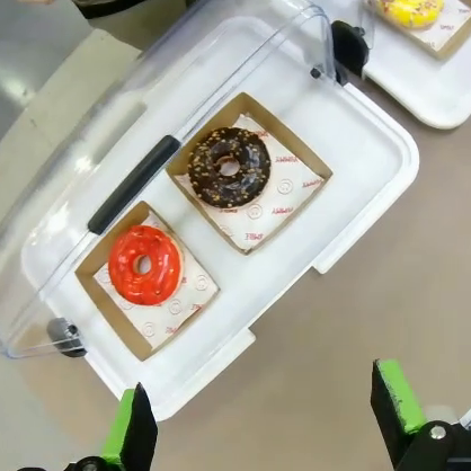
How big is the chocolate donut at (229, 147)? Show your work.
Actual size ≈ 9.1 cm
Opposite edges: (188, 167), (270, 167)
Size in pixels = 270 − 188 = 82 px
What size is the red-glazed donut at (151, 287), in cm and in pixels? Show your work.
Actual size ≈ 9.0 cm
Opposite edges: (145, 225), (145, 304)
Size in pixels = 304 − 225 = 79 px
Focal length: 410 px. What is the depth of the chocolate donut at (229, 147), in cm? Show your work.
Distance from the camera = focal length × actual size ÷ size in pixels = 410 × 9.1 ÷ 82 = 45.5 cm
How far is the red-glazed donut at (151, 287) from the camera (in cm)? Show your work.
Distance from the camera = focal length × actual size ÷ size in pixels = 410 × 9.0 ÷ 79 = 46.7 cm
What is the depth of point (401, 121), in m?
0.42
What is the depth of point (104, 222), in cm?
28.9
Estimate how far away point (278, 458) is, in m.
0.45
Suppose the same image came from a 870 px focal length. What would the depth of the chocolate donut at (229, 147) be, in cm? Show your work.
Distance from the camera = focal length × actual size ÷ size in pixels = 870 × 9.1 ÷ 82 = 96.5 cm
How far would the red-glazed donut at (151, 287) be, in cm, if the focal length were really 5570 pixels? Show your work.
Distance from the camera = focal length × actual size ÷ size in pixels = 5570 × 9.0 ÷ 79 = 634.6 cm
